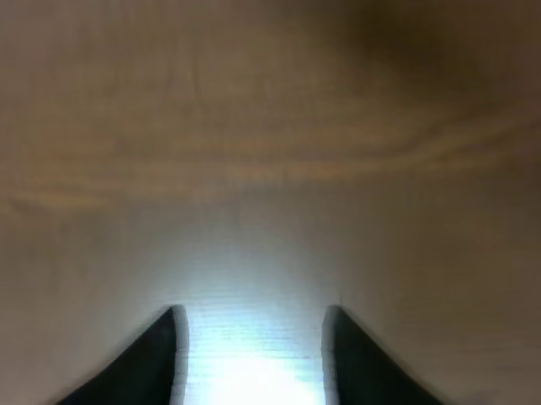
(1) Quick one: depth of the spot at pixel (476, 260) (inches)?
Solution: 11.5 in.
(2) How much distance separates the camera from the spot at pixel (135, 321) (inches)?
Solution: 12.3 in.
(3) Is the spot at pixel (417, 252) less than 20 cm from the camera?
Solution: No.
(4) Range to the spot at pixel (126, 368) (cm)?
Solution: 6.1 cm.
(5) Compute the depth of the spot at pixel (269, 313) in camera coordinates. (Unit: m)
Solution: 0.305 m.
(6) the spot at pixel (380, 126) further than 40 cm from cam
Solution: No.
